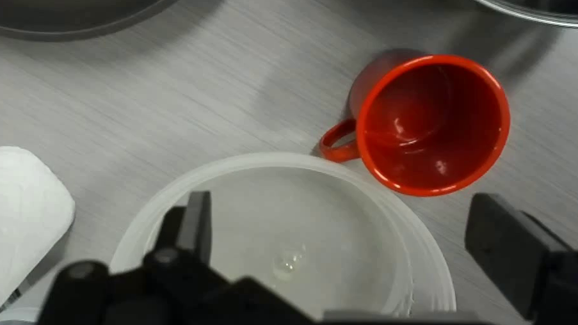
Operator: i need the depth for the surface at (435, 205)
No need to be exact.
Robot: 40 cm
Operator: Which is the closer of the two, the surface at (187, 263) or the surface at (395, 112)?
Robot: The surface at (187, 263)
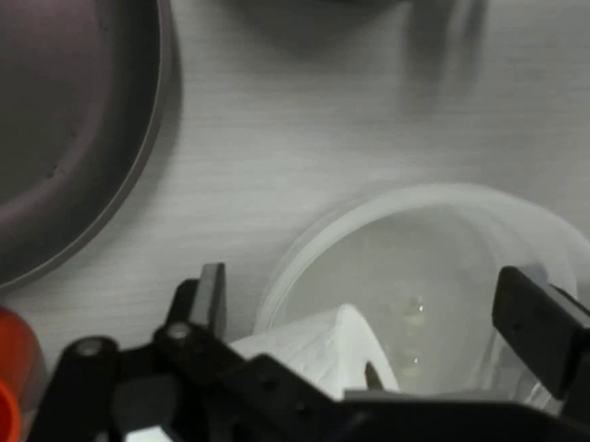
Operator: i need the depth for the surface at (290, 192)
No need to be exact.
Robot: 37 cm
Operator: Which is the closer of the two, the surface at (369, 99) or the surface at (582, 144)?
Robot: The surface at (369, 99)
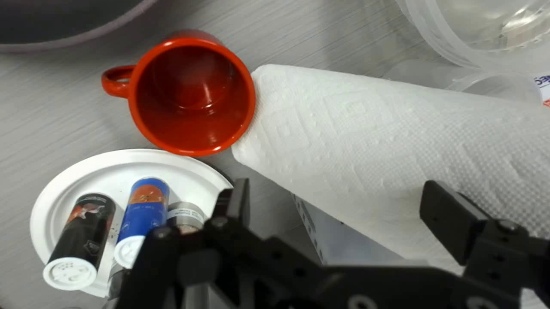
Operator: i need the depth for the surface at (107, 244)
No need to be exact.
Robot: 37 cm
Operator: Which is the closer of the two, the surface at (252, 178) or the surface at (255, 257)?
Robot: The surface at (255, 257)
